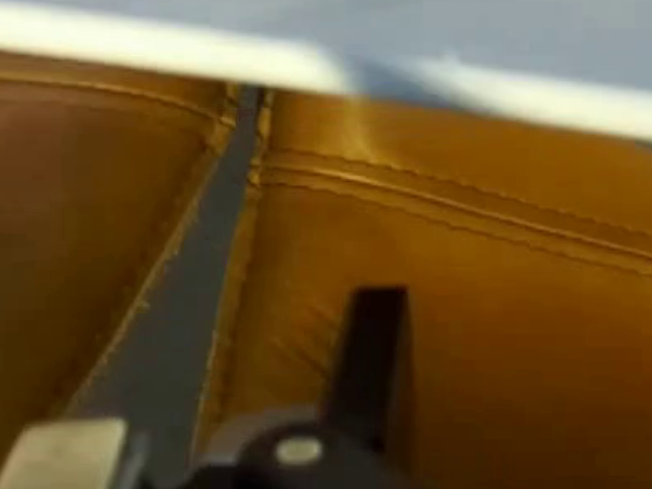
As the crow flies, the surface at 161,401 to the surface at 77,148 is seven centimetres.
The image puts the surface at 161,401 at a depth of thirty centimetres.
The white bin @ 131,38 lies at roughly fifteen centimetres from the camera.
The offset in depth of the surface at 395,246 relative to the surface at 261,72 is seventeen centimetres.
Between the surface at 77,148 and the surface at 418,5, the nearer to the camera turns out to be the surface at 418,5.
The distance between the lens and the surface at 206,385 is thirty-one centimetres.
